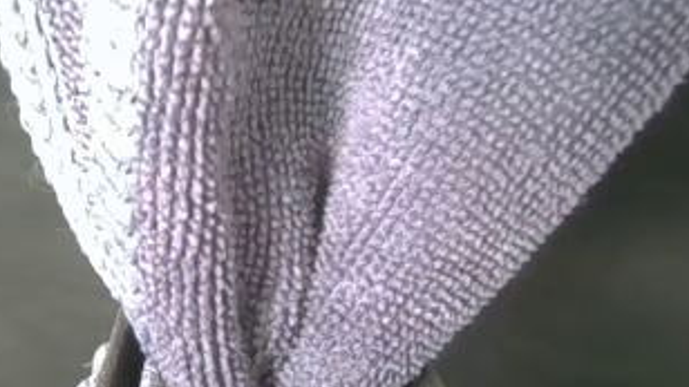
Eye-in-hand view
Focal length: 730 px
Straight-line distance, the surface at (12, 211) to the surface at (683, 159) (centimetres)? Just about 17.9 centimetres.
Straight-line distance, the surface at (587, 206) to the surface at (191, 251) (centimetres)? Just about 12.8 centimetres.
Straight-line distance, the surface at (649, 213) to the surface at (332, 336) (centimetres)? Just about 12.1 centimetres.
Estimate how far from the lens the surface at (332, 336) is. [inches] 3.8 inches, roughly.
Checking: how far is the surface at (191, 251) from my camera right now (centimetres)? Maybe 9.1 centimetres.
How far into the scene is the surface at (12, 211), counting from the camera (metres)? I'd estimate 0.210 metres.
